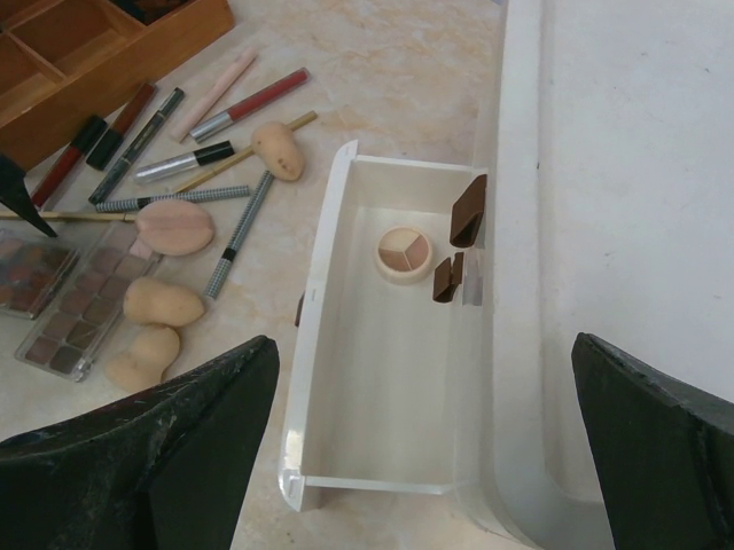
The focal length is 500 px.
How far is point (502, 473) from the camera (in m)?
0.14
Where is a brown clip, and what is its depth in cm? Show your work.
Pixel: (469, 205)
Opposite edges: (462, 248), (472, 181)
Span in pixels = √((472 - 462)² + (248 - 181)²) = 68 px
Actual span ≈ 3.2 cm
Depth = focal length · actual span / span in pixels = 500 · 3.2 / 68 = 23.5 cm
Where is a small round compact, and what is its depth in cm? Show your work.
Pixel: (403, 254)
Opposite edges: (404, 226), (404, 284)
Span in pixels = 284 - 226 = 58 px
Actual span ≈ 5.1 cm
Depth = focal length · actual span / span in pixels = 500 · 5.1 / 58 = 44.0 cm
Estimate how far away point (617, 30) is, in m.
0.23
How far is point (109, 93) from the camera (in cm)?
46.3
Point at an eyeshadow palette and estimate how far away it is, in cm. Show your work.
Pixel: (64, 340)
Opposite edges: (46, 370), (139, 240)
Span in pixels = √((139 - 46)² + (370 - 240)²) = 160 px
Actual span ≈ 12.1 cm
Depth = focal length · actual span / span in pixels = 500 · 12.1 / 160 = 37.8 cm
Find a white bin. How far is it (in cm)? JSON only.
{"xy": [700, 148], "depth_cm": 20.6}
